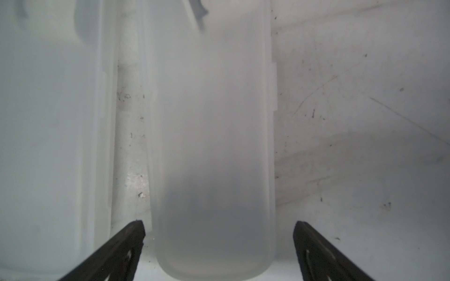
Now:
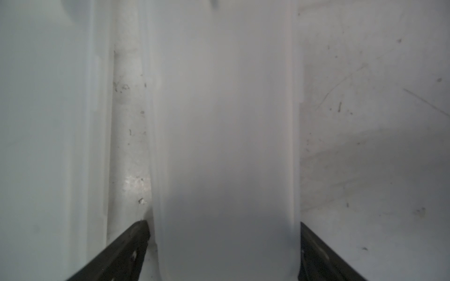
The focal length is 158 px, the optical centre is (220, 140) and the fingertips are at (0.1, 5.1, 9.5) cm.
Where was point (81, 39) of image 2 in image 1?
[91, 58]
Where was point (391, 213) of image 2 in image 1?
[360, 207]
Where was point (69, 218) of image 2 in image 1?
[79, 210]
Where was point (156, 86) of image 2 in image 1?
[153, 96]
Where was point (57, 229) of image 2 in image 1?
[68, 219]
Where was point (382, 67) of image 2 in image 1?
[350, 78]
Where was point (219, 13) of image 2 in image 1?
[206, 35]
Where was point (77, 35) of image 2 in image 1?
[88, 54]
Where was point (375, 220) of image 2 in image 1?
[346, 213]
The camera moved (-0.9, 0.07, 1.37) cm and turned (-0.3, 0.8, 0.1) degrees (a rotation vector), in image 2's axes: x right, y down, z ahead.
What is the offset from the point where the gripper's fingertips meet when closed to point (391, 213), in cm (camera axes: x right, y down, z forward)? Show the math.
Match in image 1: (360, 207)
Lens distortion: small
Without the rotation = (360, 207) rotated by (0.3, -0.8, -0.1) degrees = (356, 205)
Shift in x = 356 - 391 = -35 px
Pixels from centre = 356 - 220 = 136 px
Depth = (focal length · move right - pixels from centre · move ahead) / shift = (158 · (-0.9) - 136 · 1.37) / (-35) = (-142.2 - 186.32) / (-35) = -328.52 / (-35) = 9.4 cm
Right of the camera ≈ 10.2 cm
Down from the camera ≈ 4.0 cm
From the fingertips = (right, down, depth) - fingertips = (10.2, 4.0, 9.4) - (0.1, 5.1, 9.5) = (10.1, -1.1, -0.1) cm
Between the fingers? no
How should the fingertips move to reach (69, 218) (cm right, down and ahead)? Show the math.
Match in image 1: (79, 210)
Lens distortion: small
Without the rotation = (79, 210) rotated by (0.3, -0.8, -0.1) degrees = (75, 210)
Shift in y = 210 - 218 = -8 px, too small to triangulate
Estimated depth ≈ 9.3 cm
Right of the camera ≈ -8.9 cm
Down from the camera ≈ 4.3 cm
From the fingertips = (right, down, depth) - fingertips = (-8.9, 4.3, 9.3) - (0.1, 5.1, 9.5) = (-9.0, -0.8, -0.2) cm
Between the fingers? no
